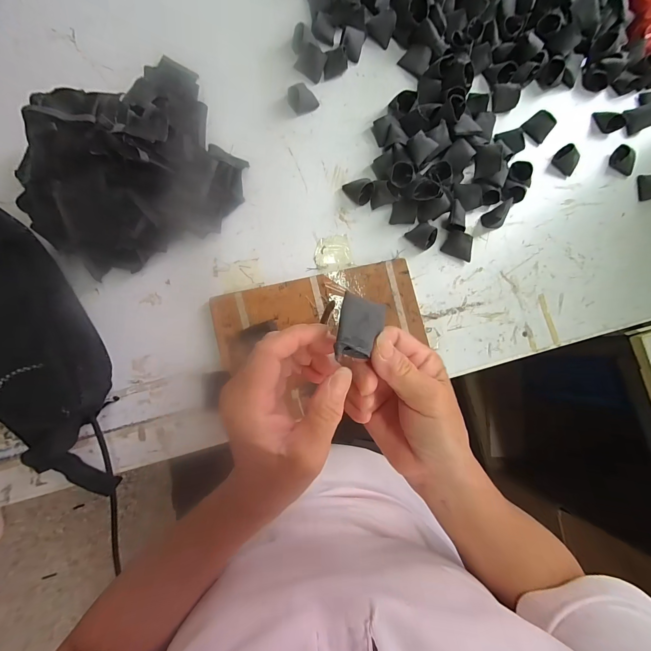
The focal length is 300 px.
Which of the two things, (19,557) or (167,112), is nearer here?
(167,112)

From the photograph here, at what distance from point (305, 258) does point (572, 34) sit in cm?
55.6

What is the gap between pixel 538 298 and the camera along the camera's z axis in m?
0.46

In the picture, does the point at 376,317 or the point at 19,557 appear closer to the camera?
the point at 376,317

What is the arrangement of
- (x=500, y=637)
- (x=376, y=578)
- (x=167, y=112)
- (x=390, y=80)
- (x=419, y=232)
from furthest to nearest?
(x=390, y=80), (x=419, y=232), (x=167, y=112), (x=376, y=578), (x=500, y=637)

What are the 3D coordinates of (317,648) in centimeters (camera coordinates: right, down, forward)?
(-0.5, 18.3, 17.2)

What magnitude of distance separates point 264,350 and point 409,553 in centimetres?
20.8

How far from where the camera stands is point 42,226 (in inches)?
13.23

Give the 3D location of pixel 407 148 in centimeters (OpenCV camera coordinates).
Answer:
(11.4, -24.7, 42.2)

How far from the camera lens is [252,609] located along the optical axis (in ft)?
0.63

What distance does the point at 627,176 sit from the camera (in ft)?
1.64

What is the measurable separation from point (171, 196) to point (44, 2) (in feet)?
1.35

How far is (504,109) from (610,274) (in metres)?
0.31

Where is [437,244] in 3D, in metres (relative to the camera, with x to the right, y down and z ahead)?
(0.166, -0.120, 0.448)

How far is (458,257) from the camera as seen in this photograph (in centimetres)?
44.7

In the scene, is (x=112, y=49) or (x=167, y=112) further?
(x=112, y=49)

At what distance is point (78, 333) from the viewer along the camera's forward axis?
34.1 cm

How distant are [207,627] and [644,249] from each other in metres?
0.73

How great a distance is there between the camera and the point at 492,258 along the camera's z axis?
458 mm

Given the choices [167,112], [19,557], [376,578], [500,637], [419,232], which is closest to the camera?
[500,637]

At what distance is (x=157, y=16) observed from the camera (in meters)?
0.47

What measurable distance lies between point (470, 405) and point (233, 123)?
41.89 inches

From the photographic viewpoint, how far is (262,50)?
0.47 m
